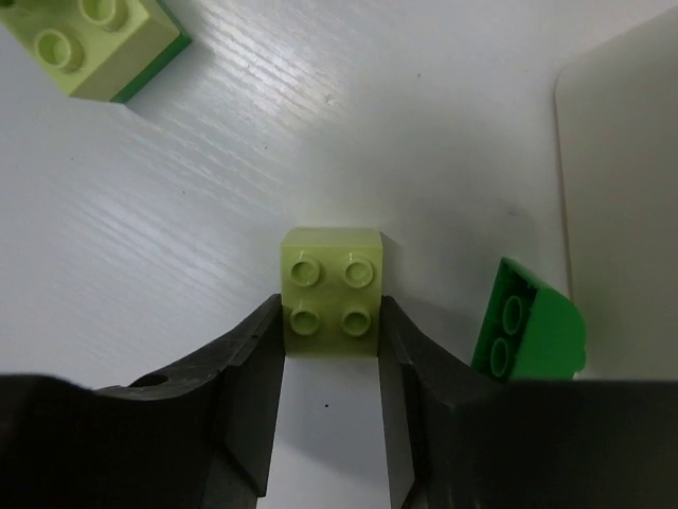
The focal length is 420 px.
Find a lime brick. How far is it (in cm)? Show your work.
Location: (331, 265)
Edge pixels: (332, 228), (332, 354)
Size in pixels = 354 - 228 = 126 px
Real size ≈ 4.1 cm
Distance = focal length * real size / size in pixels = 420 * 4.1 / 126 = 13.7 cm
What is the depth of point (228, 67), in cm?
13.1
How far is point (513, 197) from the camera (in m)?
0.143
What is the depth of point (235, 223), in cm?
14.5
